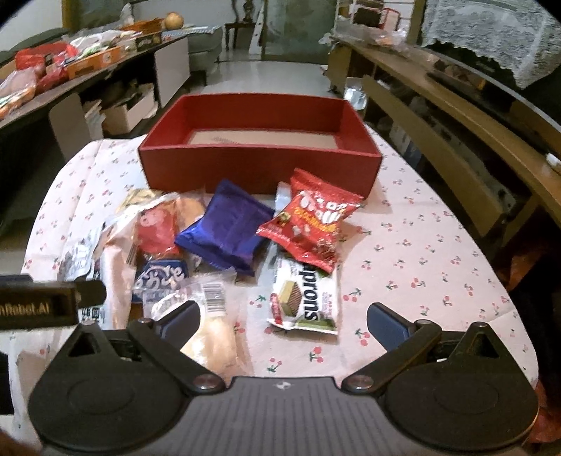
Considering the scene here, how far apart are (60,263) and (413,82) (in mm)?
670

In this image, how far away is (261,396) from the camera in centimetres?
5.1

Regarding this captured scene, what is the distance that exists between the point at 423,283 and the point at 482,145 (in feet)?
1.195

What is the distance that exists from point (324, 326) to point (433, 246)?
18.2 centimetres

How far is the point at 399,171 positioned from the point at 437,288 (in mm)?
214

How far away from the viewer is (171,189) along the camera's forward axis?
300 millimetres

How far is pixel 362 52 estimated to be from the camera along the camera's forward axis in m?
0.730

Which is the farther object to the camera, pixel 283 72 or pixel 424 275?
pixel 283 72

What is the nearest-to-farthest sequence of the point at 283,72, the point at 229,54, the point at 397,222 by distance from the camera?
the point at 397,222 → the point at 283,72 → the point at 229,54

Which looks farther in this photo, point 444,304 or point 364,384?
point 444,304

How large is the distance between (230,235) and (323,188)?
110 mm

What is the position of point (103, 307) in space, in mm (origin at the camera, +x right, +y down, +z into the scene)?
(-140, 50, 165)

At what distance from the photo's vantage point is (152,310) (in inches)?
7.37

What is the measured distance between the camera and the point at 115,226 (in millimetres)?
186

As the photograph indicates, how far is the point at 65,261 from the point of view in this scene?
20.0 cm

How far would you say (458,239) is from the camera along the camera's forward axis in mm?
295

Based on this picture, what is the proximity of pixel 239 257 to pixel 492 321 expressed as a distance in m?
0.289

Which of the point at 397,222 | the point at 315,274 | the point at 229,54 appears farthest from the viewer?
the point at 229,54

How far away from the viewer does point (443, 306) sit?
230 millimetres

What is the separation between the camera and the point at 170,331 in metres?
0.092

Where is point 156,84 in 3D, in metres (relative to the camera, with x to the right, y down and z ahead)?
(-0.517, -0.655, 0.835)

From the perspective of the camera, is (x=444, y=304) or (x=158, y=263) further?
(x=444, y=304)

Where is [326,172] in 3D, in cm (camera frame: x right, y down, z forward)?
(5.0, -8.1, 28.7)
